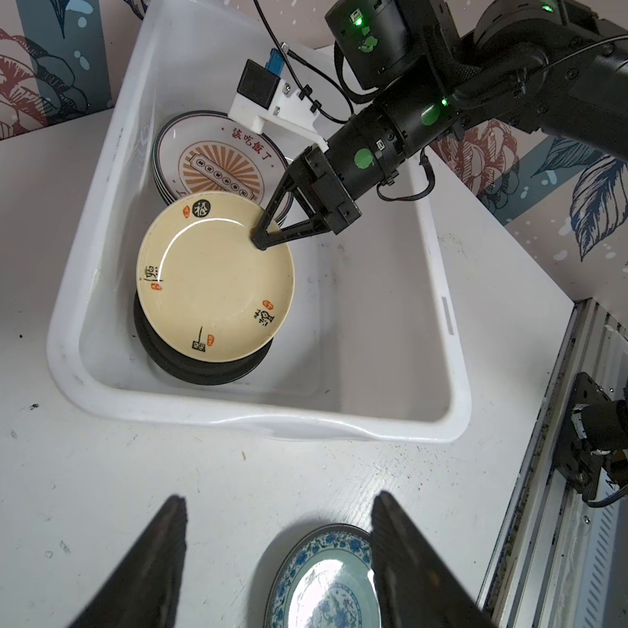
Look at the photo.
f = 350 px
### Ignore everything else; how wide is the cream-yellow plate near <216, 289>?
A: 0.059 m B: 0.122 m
B

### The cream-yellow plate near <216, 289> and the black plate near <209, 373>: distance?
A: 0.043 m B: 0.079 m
B

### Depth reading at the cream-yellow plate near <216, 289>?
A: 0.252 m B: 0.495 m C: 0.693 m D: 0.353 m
D

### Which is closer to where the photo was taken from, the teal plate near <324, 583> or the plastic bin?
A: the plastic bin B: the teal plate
B

